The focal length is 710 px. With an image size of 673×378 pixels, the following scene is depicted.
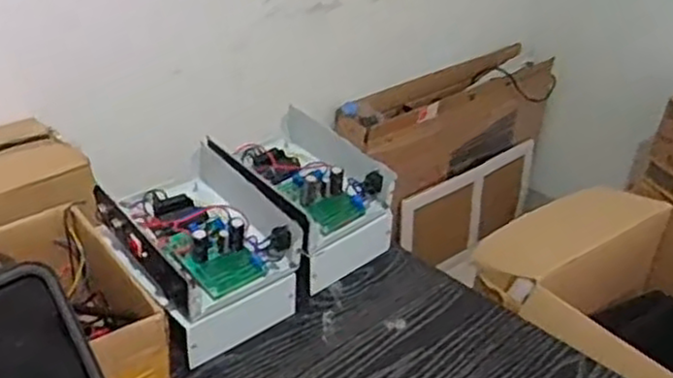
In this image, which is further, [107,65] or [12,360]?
[107,65]

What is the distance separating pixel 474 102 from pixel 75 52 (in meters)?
1.055

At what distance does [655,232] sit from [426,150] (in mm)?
827

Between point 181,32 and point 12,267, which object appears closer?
point 12,267

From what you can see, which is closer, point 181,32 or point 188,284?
point 188,284

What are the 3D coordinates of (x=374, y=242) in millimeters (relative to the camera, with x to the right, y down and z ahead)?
(49, 69, 910)

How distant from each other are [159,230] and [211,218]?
70 millimetres

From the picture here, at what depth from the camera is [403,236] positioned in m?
1.884

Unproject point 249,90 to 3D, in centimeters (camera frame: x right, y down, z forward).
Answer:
(-16.8, -19.1, 138.2)

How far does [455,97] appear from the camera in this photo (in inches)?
74.77

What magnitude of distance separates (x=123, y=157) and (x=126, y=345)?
78.2 cm

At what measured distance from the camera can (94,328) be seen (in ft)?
2.338

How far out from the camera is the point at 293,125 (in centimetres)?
98.6

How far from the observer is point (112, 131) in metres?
1.349

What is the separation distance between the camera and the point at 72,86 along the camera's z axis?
1.314m

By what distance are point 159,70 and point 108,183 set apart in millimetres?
239

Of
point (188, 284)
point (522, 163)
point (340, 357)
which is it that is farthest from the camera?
point (522, 163)

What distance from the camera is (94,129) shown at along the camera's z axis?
133.8cm

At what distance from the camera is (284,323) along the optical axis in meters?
0.820

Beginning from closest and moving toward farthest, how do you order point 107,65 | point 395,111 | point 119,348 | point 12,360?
point 12,360
point 119,348
point 107,65
point 395,111

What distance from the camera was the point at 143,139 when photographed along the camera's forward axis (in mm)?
1366

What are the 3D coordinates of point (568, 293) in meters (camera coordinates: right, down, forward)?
(0.460, 0.206, 1.412)

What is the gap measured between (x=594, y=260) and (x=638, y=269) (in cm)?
8.2
